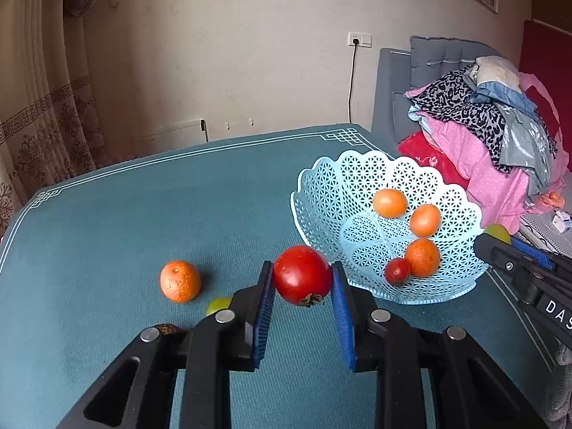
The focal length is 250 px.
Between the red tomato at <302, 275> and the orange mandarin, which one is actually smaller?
the red tomato
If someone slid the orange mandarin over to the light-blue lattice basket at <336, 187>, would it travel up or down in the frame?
up
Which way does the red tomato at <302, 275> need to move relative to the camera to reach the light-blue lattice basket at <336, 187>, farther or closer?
farther
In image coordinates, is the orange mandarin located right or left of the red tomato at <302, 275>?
left
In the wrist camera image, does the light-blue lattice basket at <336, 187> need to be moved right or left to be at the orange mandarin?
left
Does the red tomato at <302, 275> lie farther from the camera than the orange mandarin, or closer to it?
closer
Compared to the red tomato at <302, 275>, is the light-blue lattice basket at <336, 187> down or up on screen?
up
